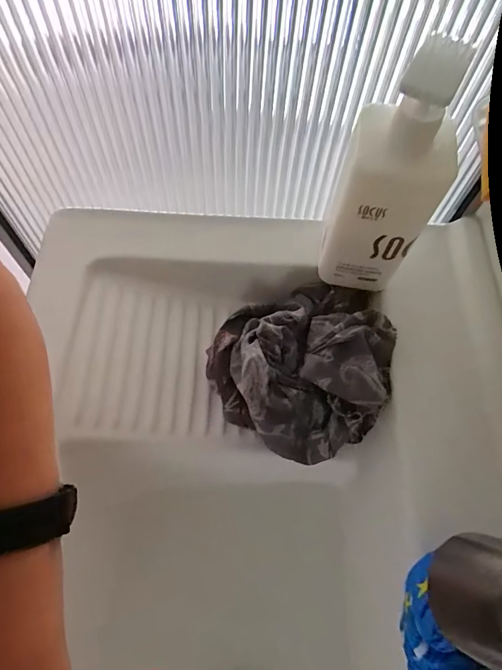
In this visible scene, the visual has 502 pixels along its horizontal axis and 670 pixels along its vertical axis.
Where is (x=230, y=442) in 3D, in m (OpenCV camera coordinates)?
(-0.022, 0.114, 0.445)

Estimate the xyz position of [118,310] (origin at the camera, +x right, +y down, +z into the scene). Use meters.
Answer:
(-0.147, -0.028, 0.464)

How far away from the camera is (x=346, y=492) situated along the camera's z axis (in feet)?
1.63

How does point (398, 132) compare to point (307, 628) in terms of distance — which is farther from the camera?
point (307, 628)

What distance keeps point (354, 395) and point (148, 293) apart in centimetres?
25.5

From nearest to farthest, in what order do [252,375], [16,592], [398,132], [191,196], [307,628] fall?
[16,592] → [398,132] → [252,375] → [307,628] → [191,196]

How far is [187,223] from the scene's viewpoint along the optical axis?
0.50 metres

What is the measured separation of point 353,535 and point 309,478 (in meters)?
0.08

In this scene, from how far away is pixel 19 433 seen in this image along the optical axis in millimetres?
211

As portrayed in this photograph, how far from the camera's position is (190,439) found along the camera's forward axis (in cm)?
43.7

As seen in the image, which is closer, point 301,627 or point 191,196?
point 301,627

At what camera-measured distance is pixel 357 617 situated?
444 millimetres

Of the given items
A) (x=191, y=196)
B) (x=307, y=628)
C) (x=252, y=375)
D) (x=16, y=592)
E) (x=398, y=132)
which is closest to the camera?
(x=16, y=592)

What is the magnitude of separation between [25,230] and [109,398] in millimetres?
277

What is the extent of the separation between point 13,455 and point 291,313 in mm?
301

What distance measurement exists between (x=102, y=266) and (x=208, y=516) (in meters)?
0.31

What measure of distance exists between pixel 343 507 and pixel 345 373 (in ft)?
0.61

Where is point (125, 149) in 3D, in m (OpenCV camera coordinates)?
(-0.168, -0.248, 0.560)

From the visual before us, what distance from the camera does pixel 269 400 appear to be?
40.4 centimetres

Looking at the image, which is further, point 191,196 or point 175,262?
point 191,196

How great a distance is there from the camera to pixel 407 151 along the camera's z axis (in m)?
0.31

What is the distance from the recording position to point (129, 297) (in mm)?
472

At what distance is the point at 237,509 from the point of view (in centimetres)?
49.5
